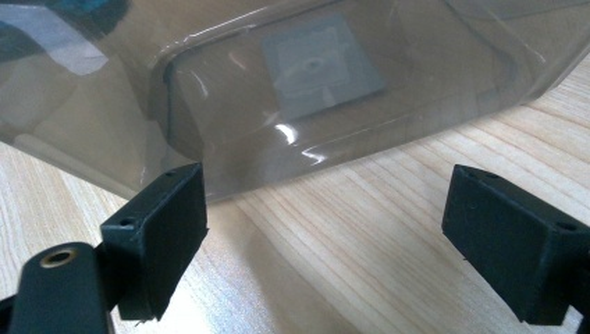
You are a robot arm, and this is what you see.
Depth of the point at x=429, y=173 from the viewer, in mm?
~120 mm
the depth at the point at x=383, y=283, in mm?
~103 mm
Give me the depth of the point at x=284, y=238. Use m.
~0.118 m
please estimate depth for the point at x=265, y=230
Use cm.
~12.1 cm
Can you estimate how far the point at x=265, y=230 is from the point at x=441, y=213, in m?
~0.067 m
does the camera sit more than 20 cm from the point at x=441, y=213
no
